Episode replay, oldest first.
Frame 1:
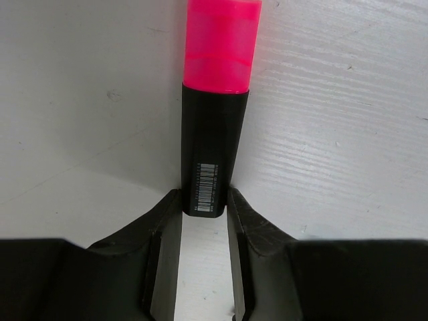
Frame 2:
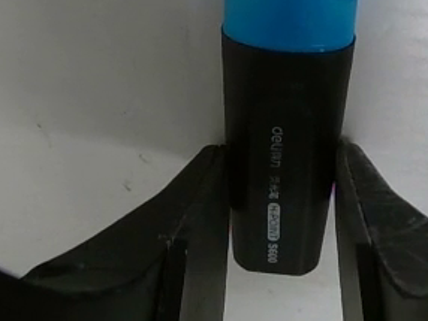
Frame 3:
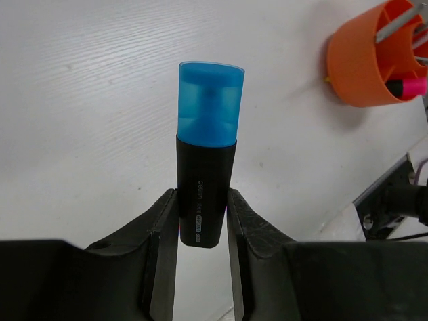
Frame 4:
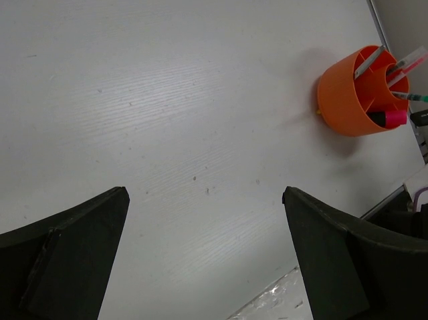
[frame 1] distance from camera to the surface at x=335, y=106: 0.119 m.
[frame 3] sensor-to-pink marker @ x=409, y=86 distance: 0.401 m.
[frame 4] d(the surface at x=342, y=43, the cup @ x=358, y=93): 0.173 m.
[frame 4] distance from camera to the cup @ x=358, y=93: 0.446 m.
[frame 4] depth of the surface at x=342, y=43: 0.553 m.
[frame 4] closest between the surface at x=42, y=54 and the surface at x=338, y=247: The surface at x=338, y=247.
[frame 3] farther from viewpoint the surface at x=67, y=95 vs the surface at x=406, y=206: The surface at x=406, y=206.
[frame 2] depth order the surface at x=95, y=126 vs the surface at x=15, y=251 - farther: The surface at x=15, y=251.
